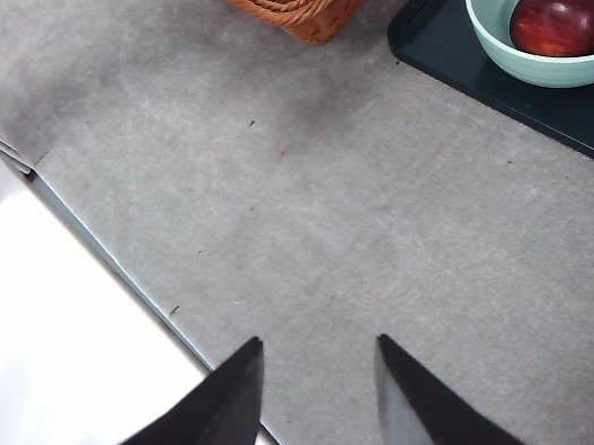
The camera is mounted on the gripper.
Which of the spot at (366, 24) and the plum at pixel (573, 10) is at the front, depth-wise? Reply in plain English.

The plum at pixel (573, 10), by the look of it.

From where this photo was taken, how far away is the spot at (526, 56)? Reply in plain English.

I'd estimate 0.277 metres.

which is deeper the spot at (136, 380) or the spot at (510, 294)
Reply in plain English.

It's the spot at (136, 380).

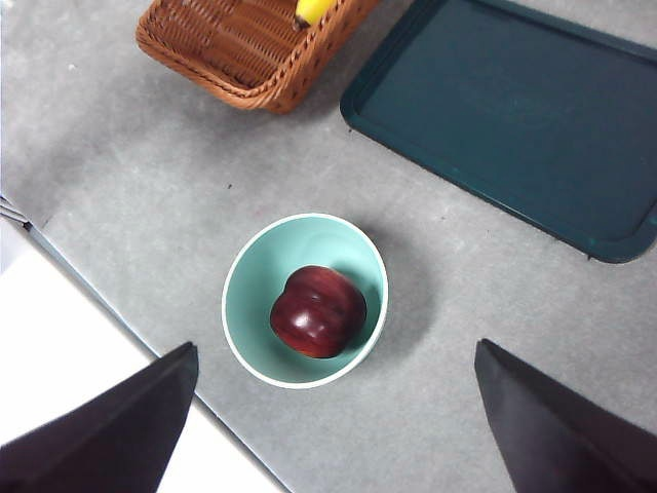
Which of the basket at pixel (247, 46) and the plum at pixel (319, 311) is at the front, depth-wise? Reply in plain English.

The plum, by the look of it.

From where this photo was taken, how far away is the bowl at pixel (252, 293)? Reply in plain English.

I'd estimate 0.344 metres.

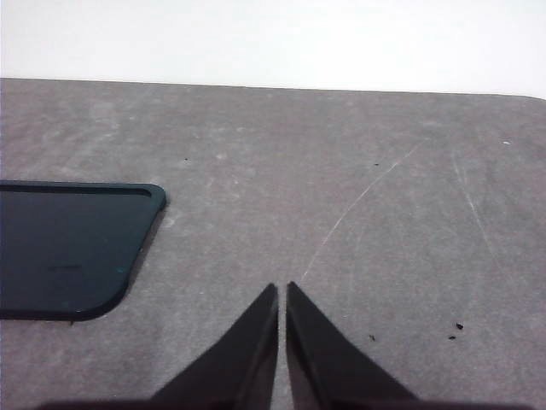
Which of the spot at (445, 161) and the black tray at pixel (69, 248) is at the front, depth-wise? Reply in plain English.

The black tray at pixel (69, 248), by the look of it.

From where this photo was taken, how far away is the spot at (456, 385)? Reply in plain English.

I'd estimate 0.226 metres.

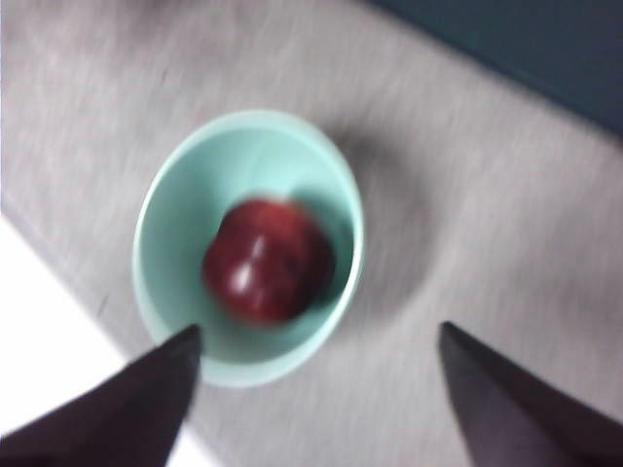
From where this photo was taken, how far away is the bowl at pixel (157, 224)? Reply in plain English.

I'd estimate 0.225 metres.

